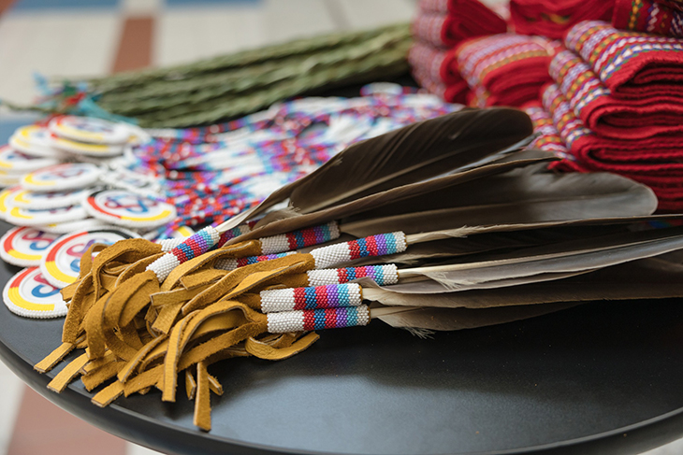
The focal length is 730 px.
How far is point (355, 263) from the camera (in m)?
0.451
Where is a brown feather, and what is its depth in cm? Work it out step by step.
Pixel: (509, 204)
Endpoints: (341, 220), (649, 190)
Size in pixels = sqrt((649 - 341)^2 + (220 - 190)^2) = 309 px
Physical size ≈ 20.6 cm
Distance from the camera = focal length * physical size / size in pixels = 730 * 20.6 / 309 = 48.7 cm
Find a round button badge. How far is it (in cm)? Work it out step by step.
Pixel: (73, 251)
Endpoints: (43, 274), (124, 230)
Size in pixels = sqrt((124 - 43)^2 + (274 - 230)^2) = 92 px
Physical size ≈ 6.2 cm
Distance from the camera = focal length * physical size / size in pixels = 730 * 6.2 / 92 = 49.2 cm
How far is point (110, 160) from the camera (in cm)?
63.9
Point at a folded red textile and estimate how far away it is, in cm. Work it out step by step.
Pixel: (504, 68)
Endpoints: (459, 69), (547, 66)
Size in pixels = sqrt((547 - 459)^2 + (69 - 66)^2) = 88 px
Physical size ≈ 7.7 cm
Distance from the camera = focal length * physical size / size in pixels = 730 * 7.7 / 88 = 63.9 cm
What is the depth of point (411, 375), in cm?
41.0
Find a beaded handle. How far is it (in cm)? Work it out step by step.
Pixel: (317, 319)
Endpoints: (268, 323), (369, 315)
Size in pixels = sqrt((369 - 268)^2 + (323 - 315)^2) = 101 px
Physical size ≈ 5.9 cm
Distance from the camera = focal length * physical size / size in pixels = 730 * 5.9 / 101 = 42.6 cm
